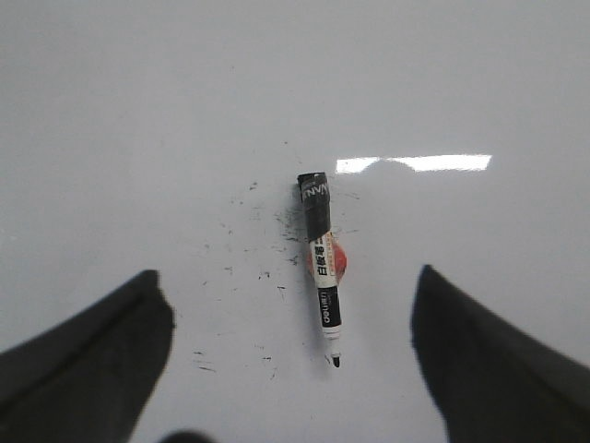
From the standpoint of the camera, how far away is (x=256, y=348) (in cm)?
34.9

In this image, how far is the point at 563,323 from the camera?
34.1 centimetres

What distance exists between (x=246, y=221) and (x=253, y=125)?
2.93 inches

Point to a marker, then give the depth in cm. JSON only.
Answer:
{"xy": [322, 268], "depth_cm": 32.1}

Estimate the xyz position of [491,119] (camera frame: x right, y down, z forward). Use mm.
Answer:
(146, -61, 339)

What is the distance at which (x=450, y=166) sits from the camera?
341 millimetres

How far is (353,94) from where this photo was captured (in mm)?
342

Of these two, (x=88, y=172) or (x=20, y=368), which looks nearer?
(x=20, y=368)

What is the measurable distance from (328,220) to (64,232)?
0.206m

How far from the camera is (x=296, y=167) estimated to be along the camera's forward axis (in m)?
0.345

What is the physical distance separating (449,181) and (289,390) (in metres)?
0.201

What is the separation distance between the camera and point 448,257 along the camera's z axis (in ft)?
1.126

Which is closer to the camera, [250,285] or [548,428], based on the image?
[548,428]

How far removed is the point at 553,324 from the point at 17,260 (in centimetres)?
41.4

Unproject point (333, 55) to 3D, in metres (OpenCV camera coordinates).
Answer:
(0.028, -0.109, 0.341)

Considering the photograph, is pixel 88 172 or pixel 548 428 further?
pixel 88 172

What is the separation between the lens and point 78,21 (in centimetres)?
34.7

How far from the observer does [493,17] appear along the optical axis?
0.335 m
